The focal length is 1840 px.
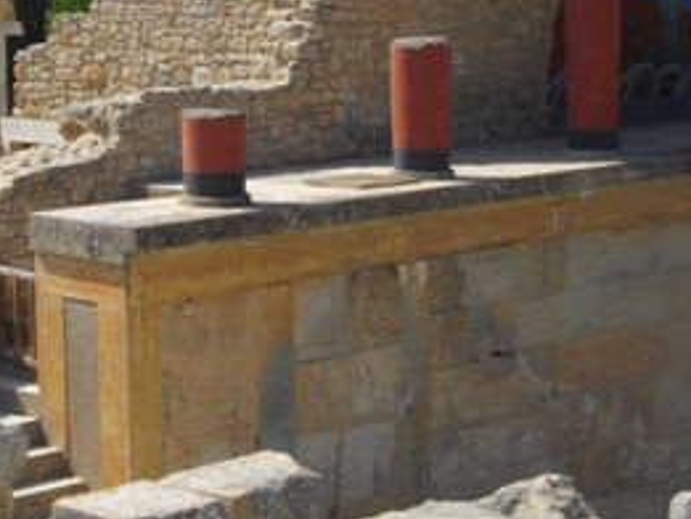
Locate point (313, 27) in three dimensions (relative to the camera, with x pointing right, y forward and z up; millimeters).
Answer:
(-218, 12577, 1590)

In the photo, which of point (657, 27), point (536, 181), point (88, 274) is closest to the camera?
point (88, 274)

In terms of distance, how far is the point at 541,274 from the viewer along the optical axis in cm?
1179

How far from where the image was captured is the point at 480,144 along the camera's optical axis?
1384 cm

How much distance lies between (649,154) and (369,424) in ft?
10.9

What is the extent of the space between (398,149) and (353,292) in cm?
132

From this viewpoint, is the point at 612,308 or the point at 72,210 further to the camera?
the point at 612,308

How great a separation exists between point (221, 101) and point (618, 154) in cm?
279

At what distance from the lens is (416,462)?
11049mm

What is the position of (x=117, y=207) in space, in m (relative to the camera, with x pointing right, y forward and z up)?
(-1.28, 10.32, 0.29)

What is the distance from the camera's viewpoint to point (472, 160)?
12612 mm

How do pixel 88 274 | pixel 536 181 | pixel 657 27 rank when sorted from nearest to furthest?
pixel 88 274 → pixel 536 181 → pixel 657 27

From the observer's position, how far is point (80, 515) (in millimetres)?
7129

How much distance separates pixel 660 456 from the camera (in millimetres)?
12800

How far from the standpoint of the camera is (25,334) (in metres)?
10.7

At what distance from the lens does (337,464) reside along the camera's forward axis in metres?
10.6

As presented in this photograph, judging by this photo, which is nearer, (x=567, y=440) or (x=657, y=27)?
(x=567, y=440)

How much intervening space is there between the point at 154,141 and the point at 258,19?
8.38ft

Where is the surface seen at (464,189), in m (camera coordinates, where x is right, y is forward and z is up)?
(0.72, 11.09, 0.42)

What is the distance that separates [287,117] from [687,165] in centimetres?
278

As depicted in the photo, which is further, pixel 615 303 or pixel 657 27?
pixel 657 27

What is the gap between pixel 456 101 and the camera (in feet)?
44.8

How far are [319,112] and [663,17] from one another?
394 cm
